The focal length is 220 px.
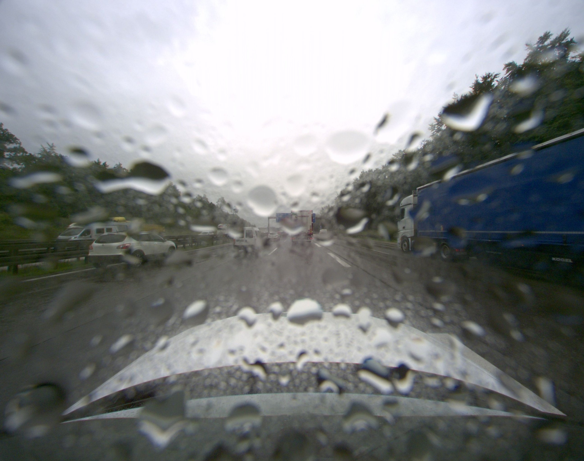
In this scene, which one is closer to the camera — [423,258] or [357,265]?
[357,265]

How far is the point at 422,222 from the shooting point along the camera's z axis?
502 inches

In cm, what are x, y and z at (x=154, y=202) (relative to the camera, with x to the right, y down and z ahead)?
(-5047, -946, 7789)

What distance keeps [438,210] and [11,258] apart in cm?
1756

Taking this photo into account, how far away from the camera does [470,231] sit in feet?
28.9

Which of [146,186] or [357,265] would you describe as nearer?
[357,265]

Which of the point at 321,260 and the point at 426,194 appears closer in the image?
the point at 426,194

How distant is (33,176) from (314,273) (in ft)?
187

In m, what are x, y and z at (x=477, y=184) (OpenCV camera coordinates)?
(7.00, -1.71, 8.43)

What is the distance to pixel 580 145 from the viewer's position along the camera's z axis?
538 centimetres

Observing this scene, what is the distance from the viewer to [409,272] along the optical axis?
7875 mm

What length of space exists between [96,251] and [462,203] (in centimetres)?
1515

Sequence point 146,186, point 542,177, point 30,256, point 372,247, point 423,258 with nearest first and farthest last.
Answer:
point 542,177, point 30,256, point 423,258, point 372,247, point 146,186

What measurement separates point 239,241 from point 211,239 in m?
11.1

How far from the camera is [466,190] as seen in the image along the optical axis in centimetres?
901

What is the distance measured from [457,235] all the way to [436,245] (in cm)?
157

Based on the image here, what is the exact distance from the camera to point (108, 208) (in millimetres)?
57517

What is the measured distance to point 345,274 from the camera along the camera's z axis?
7646 mm

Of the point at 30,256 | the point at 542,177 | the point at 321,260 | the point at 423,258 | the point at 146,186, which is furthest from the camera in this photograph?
the point at 146,186

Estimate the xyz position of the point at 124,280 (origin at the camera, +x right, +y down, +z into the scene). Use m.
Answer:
(-7.05, 2.07, 8.97)

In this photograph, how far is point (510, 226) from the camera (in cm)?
717

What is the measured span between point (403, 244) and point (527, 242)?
8097 millimetres

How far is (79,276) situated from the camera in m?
8.30
